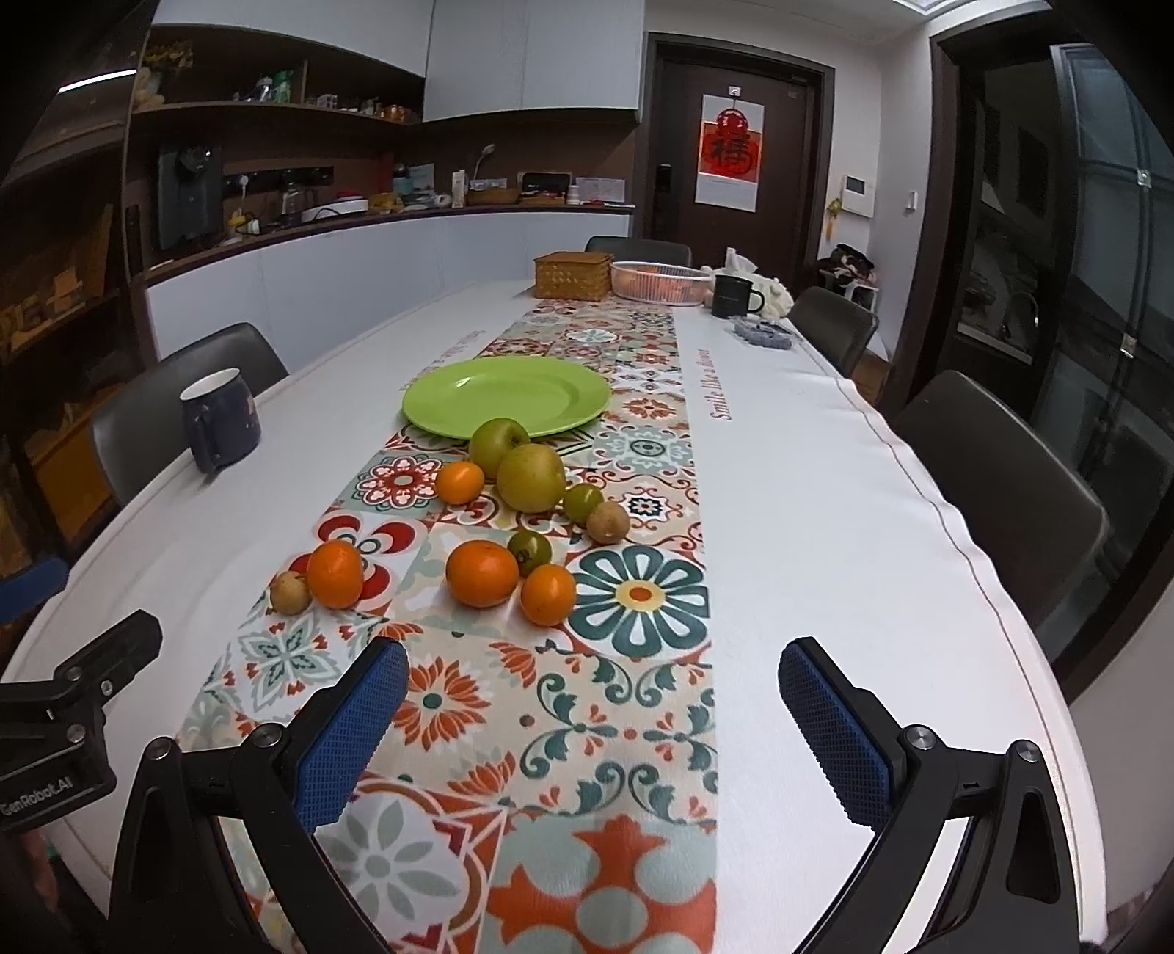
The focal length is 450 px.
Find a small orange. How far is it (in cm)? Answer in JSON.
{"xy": [478, 571], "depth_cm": 24.3}
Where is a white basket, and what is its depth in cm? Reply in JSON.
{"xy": [650, 282], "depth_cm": 96.2}
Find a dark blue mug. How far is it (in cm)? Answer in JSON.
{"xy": [221, 425], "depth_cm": 34.4}
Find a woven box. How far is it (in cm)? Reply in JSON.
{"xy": [580, 276], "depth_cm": 94.7}
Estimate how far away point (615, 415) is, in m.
0.478
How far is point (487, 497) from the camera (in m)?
0.349
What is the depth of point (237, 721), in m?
0.171
